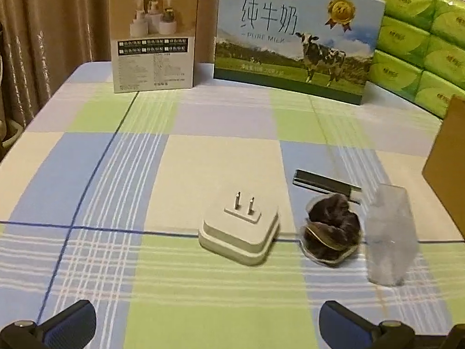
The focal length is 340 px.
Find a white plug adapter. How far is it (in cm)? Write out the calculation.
Location: (239, 227)
Endpoints: (206, 210), (273, 237)
Apparent size = sqrt((273 - 206)^2 + (237 - 210)^2) = 72 px
Actual size ≈ 6.3 cm
Depth = focal length * actual size / apparent size = 340 * 6.3 / 72 = 29.8 cm
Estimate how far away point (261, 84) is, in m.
0.565
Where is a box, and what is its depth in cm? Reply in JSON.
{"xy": [290, 32], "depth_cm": 49.0}
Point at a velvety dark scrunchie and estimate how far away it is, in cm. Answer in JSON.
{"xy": [331, 236], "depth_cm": 28.8}
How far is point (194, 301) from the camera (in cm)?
26.6
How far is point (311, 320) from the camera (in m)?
0.257
